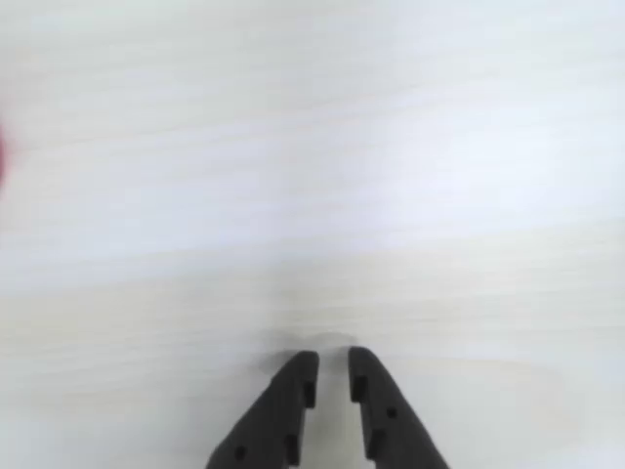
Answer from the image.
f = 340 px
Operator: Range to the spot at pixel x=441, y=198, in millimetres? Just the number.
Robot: 117
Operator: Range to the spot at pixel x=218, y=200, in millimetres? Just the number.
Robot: 125
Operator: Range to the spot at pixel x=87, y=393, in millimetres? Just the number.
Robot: 129
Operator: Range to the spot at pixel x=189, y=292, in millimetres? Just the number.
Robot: 125
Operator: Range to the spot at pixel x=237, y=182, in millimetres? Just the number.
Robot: 124
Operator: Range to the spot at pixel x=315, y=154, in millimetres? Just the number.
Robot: 121
